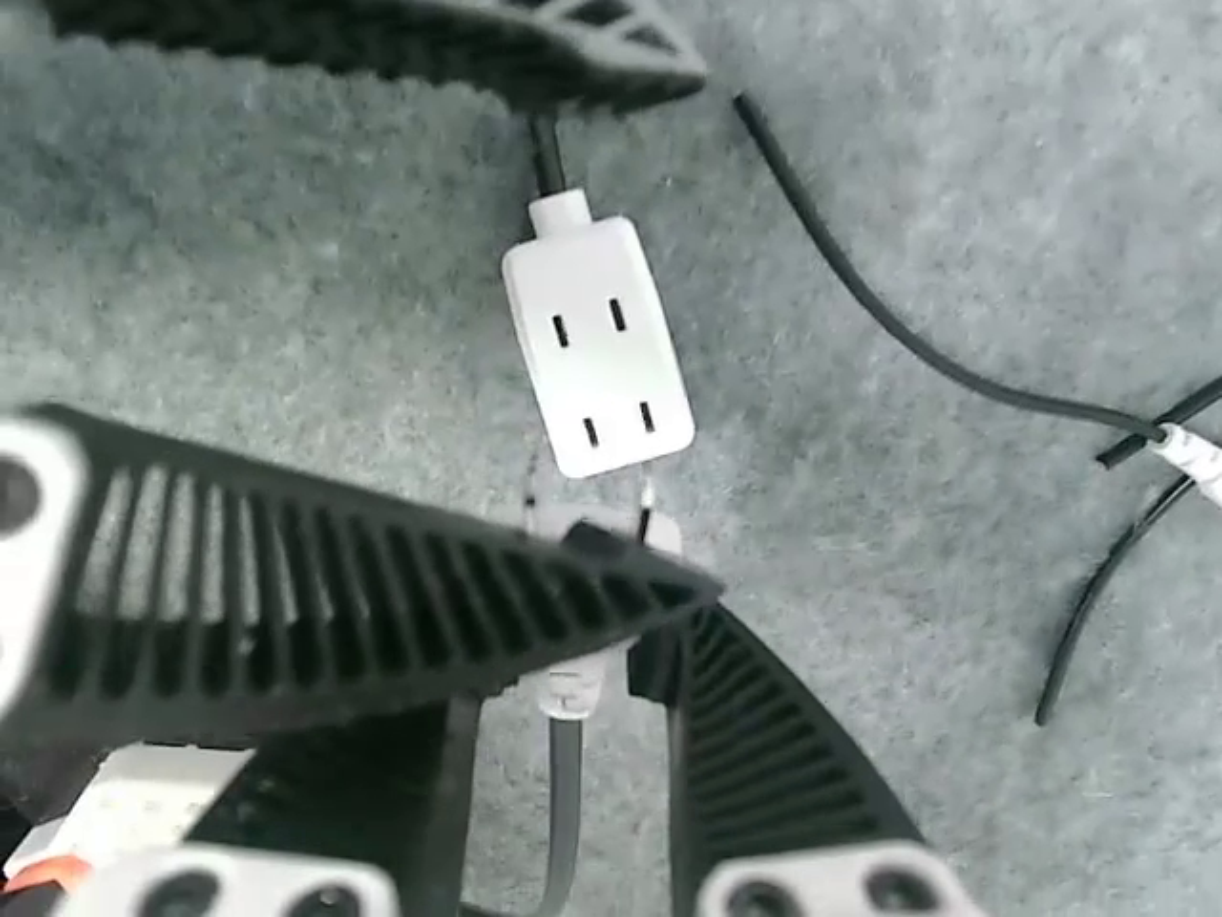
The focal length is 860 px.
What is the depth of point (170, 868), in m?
0.07
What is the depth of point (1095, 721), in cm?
23.8
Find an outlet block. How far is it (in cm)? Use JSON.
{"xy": [596, 373], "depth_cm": 17.6}
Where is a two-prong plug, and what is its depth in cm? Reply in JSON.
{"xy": [575, 681], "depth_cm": 11.9}
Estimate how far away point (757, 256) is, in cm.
18.8
